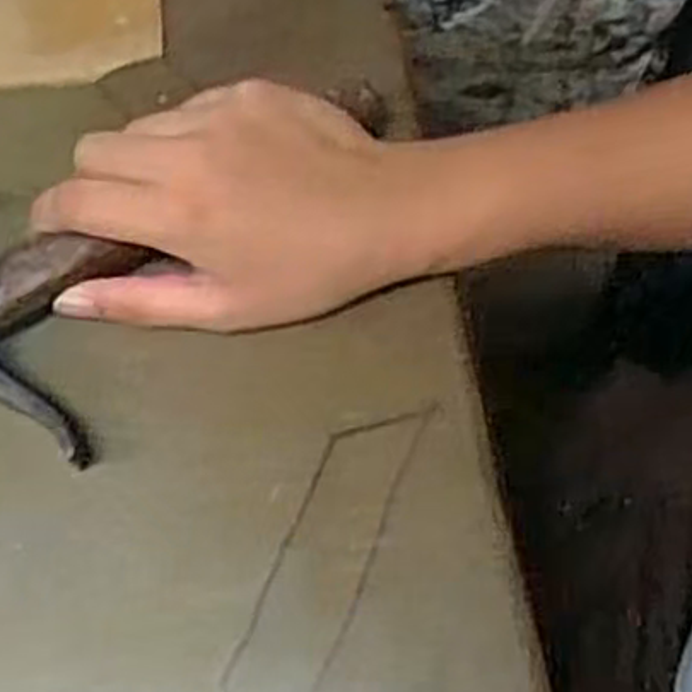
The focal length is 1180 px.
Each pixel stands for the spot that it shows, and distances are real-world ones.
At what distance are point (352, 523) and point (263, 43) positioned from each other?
20.9 cm

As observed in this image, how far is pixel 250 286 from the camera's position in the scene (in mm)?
411

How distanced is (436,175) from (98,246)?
0.406 ft

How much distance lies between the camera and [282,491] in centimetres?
41.2

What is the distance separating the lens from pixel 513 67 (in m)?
0.745

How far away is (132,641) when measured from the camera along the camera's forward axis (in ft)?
1.286

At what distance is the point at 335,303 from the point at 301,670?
12.6 cm

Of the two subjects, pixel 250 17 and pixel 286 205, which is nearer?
pixel 286 205

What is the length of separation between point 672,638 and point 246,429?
0.214 metres

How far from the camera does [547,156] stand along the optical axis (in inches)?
16.70

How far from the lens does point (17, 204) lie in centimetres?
46.3

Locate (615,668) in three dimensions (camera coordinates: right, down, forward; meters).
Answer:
(0.113, 0.135, 0.511)

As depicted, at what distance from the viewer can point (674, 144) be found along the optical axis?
430 millimetres

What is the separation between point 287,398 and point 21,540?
10.4 cm

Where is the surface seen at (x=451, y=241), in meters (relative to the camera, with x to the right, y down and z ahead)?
(0.038, -0.038, 0.422)

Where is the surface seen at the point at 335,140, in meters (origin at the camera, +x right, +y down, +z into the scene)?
(-0.004, -0.074, 0.418)

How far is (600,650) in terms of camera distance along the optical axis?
0.514 m

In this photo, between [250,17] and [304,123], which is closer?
[304,123]

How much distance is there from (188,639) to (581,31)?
1.580 ft

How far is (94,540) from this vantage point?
409 millimetres

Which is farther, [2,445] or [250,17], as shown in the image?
[250,17]
